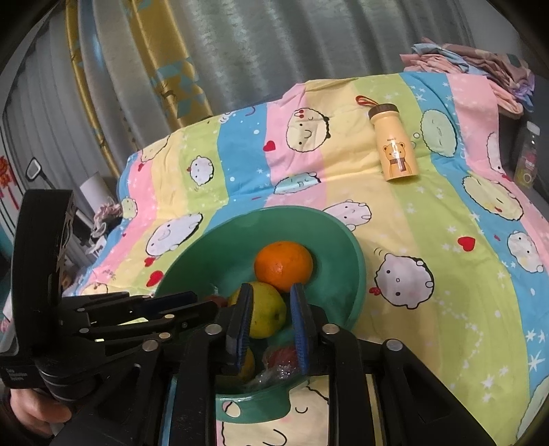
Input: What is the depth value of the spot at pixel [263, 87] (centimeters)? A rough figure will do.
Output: About 71 cm
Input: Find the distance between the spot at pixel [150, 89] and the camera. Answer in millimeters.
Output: About 732 mm
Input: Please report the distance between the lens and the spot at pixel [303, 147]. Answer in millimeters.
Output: About 394 mm
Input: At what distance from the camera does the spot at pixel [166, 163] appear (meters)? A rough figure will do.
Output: About 0.52 m
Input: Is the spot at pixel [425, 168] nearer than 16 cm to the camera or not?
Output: No
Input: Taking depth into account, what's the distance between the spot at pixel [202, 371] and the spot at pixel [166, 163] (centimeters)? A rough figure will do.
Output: About 59 cm
